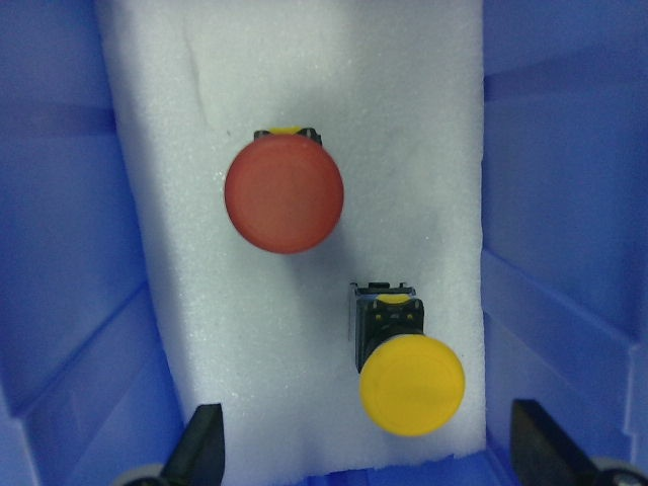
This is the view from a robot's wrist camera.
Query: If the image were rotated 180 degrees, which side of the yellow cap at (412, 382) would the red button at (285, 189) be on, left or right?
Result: Right.
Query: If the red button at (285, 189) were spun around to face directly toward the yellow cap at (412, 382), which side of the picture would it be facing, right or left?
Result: Right.
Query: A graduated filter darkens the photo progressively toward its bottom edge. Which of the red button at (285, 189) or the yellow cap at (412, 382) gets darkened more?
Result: The yellow cap.
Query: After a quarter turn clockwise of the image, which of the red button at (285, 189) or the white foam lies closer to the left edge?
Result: The red button.
